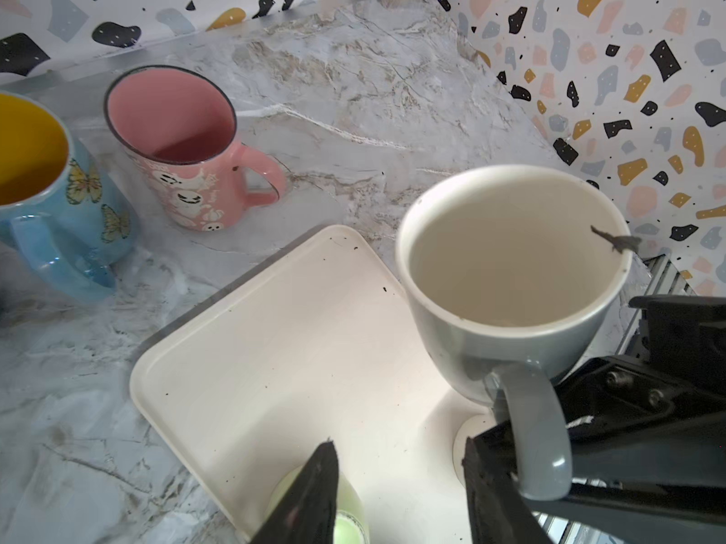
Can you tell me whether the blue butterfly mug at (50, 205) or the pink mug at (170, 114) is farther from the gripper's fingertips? The pink mug
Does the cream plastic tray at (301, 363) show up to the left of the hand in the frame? Yes
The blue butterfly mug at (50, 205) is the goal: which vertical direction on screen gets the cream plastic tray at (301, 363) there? Up
